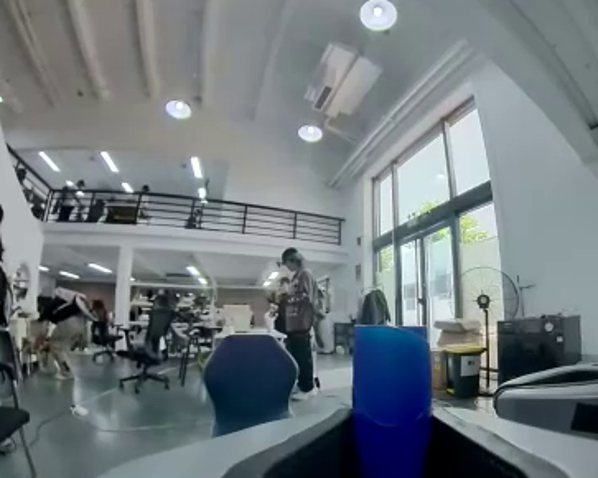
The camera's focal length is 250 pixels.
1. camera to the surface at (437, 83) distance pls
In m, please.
3.561 meters or so.
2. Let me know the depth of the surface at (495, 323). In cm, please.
221.3 centimeters, roughly.
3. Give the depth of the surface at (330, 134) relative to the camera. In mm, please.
I'd estimate 6401 millimeters.
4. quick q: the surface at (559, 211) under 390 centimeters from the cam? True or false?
True
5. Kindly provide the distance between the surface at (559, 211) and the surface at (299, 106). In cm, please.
Approximately 591.0 centimeters.
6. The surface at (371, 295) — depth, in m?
4.668 meters or so.
